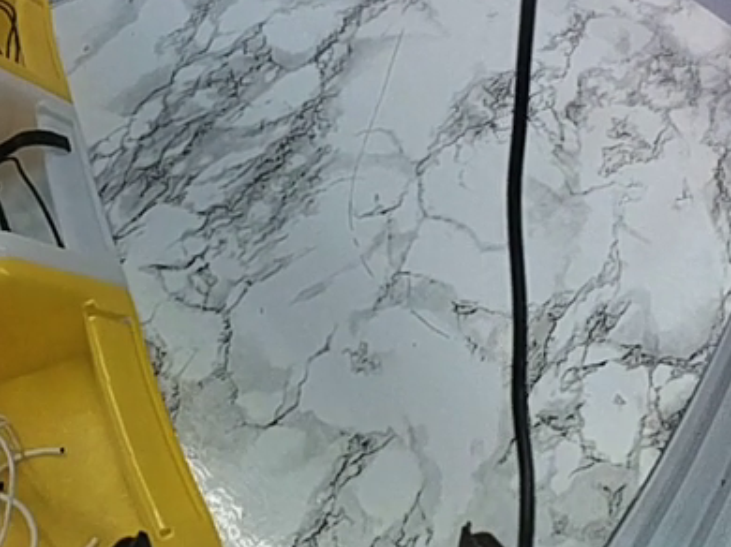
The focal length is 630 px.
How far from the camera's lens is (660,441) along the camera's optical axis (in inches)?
11.64

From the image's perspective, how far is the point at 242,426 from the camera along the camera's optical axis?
0.267 metres

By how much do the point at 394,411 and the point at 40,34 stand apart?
29.3 centimetres

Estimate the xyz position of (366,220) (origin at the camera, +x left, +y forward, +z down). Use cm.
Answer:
(0.0, 33.6, -2.8)

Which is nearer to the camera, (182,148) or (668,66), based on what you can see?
(182,148)

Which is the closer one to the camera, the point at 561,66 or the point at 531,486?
the point at 531,486

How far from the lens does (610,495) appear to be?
27.7 centimetres

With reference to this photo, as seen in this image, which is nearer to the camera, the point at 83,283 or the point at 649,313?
the point at 83,283

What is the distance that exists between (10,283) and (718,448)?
34.6cm

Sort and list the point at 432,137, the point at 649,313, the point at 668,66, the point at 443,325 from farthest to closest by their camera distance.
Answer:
the point at 668,66 → the point at 432,137 → the point at 649,313 → the point at 443,325

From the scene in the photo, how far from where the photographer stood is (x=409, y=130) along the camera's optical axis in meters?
0.377

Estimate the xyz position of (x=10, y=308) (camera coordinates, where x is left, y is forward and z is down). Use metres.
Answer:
(0.132, 0.211, 0.014)

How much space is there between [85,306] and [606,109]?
366 millimetres

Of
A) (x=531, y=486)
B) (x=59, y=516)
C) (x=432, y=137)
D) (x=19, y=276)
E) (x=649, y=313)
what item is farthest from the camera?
(x=432, y=137)

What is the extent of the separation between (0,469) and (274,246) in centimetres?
17.0

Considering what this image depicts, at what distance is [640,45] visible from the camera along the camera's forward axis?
48.2 centimetres

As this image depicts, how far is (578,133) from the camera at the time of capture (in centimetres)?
40.4

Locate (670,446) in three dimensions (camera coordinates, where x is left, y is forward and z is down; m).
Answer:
(-0.158, 0.295, 0.090)

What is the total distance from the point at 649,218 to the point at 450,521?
23.0 cm

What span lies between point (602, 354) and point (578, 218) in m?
0.088

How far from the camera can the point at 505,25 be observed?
1.499 feet

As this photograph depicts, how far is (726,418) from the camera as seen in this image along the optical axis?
0.311 m

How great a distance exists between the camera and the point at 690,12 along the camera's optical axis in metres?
0.538
